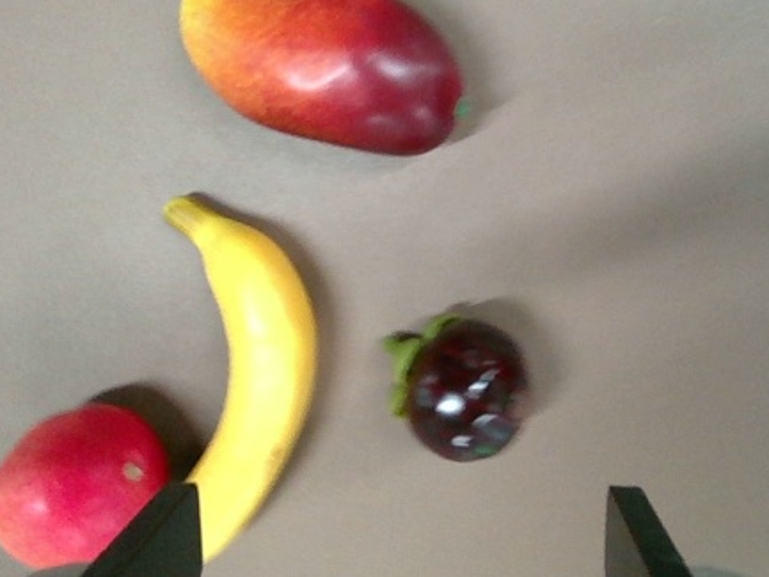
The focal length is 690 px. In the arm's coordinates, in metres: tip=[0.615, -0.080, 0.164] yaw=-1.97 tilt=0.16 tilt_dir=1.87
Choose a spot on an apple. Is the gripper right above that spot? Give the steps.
Apple: at (87, 467)
Going straight down, the gripper lands at: (460, 350)
Gap right in the picture: about -0.171 m
Gap up in the picture: about -0.056 m
Picture right, in the arm's axes = (cos(yaw), sin(yaw)) = (cos(-1.97), sin(-1.97)) = (-0.389, -0.921)
Picture up, in the arm's axes = (-sin(yaw), cos(yaw)) = (0.921, -0.389)
Move = gap right * picture right + gap up * picture up = -0.171 * (-0.389, -0.921) + (-0.056) * (0.921, -0.389) = (0.015, 0.179) m
New position = tip + move = (0.615, -0.080) + (0.015, 0.179) = (0.630, 0.099) m
Distance to move = sqrt(0.015^2 + 0.179^2) = 0.180 m
Lined up (within 0.02 m)? 0.180 >= 0.02, so no
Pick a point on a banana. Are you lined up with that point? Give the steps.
Banana: at (256, 284)
Going straight down, the gripper lands at: (460, 350)
Gap right in the picture: about -0.093 m
Gap up in the picture: about 0.025 m
Picture right, in the arm's axes = (cos(yaw), sin(yaw)) = (cos(-1.97), sin(-1.97)) = (-0.389, -0.921)
Picture up, in the arm's axes = (-sin(yaw), cos(yaw)) = (0.921, -0.389)
Move = gap right * picture right + gap up * picture up = -0.093 * (-0.389, -0.921) + 0.025 * (0.921, -0.389) = (0.059, 0.076) m
New position = tip + move = (0.615, -0.080) + (0.059, 0.076) = (0.674, -0.004) m
Distance to move = sqrt(0.059^2 + 0.076^2) = 0.096 m
Lined up (within 0.02 m)? 0.096 >= 0.02, so no
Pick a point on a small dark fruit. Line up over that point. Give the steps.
Small dark fruit: at (459, 373)
Going straight down, the gripper lands at: (460, 350)
Gap right in the picture: about -0.001 m
Gap up in the picture: about -0.009 m
Picture right, in the arm's axes = (cos(yaw), sin(yaw)) = (cos(-1.97), sin(-1.97)) = (-0.389, -0.921)
Picture up, in the arm's axes = (-sin(yaw), cos(yaw)) = (0.921, -0.389)
Move = gap right * picture right + gap up * picture up = -0.001 * (-0.389, -0.921) + (-0.009) * (0.921, -0.389) = (-0.008, 0.004) m
New position = tip + move = (0.615, -0.080) + (-0.008, 0.004) = (0.607, -0.076) m
Distance to move = sqrt((-0.008)^2 + 0.004^2) = 0.009 m
Lined up before moving (within 0.02 m)? 0.009 < 0.02, so yes
